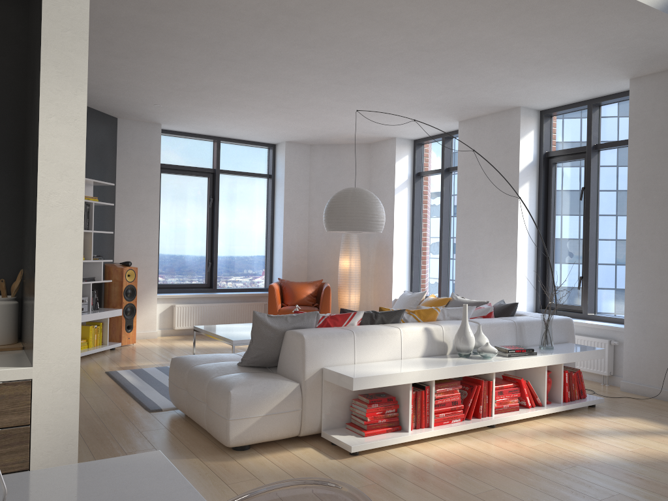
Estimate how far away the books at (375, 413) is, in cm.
392.1
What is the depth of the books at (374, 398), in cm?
390.7
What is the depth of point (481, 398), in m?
4.316
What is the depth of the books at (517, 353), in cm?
456.5
